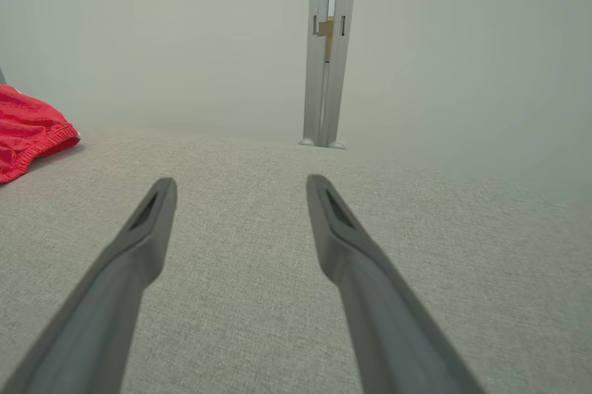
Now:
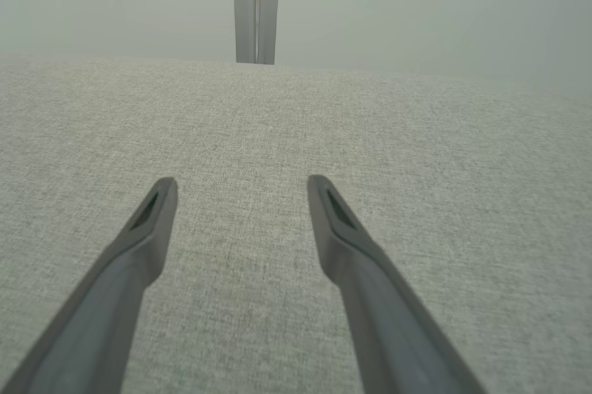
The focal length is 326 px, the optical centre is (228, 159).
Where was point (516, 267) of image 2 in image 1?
[527, 309]
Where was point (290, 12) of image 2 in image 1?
[351, 100]
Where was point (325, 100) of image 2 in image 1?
[392, 187]
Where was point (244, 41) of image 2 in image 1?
[311, 123]
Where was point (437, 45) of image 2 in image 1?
[483, 131]
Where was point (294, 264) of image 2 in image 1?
hidden
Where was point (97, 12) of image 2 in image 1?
[190, 94]
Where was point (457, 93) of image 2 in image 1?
[495, 185]
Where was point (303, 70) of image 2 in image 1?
[372, 161]
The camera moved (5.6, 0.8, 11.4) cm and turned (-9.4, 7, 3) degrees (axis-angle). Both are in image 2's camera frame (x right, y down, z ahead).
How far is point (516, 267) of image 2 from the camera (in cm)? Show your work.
Same point in image 1: (527, 309)
Lens distortion: too large to triangulate
Estimated depth ~ 13.0 cm
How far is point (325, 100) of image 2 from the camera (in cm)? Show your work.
Same point in image 1: (392, 187)
Lens distortion: small
Corrected for the turn = (392, 187) rotated by (9.4, -7, -3) degrees = (345, 126)
Disparity in y = 126 - 100 = 26 px
Pixels from centre = 126 - 159 = -33 px
Depth = (focal length * move down - pixels from centre * move ahead) / disparity = (326 * 0.8 - (-33) * 11.4) / 26 = (260.8 - (-376.2)) / 26 = 637 / 26 = 24.5 cm
